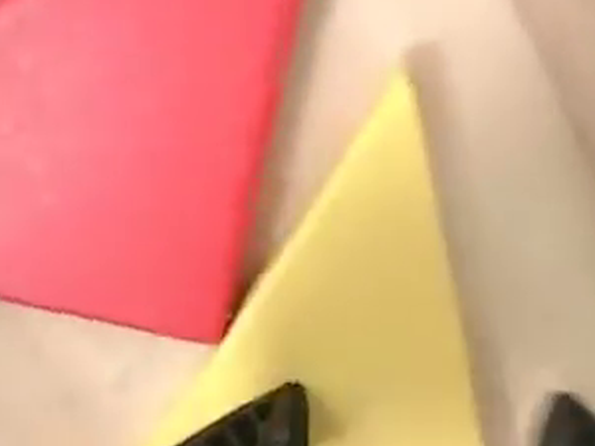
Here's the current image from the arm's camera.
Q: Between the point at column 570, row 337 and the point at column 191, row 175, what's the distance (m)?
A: Best guess: 0.060m.
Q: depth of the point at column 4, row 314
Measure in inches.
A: I'd estimate 5.3in.
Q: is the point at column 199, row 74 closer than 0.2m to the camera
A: yes
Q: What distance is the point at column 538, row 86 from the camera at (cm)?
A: Estimated at 11.6cm.
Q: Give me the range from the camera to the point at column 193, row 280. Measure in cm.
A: Close to 12.4cm.
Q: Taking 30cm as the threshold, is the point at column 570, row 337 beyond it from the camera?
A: no
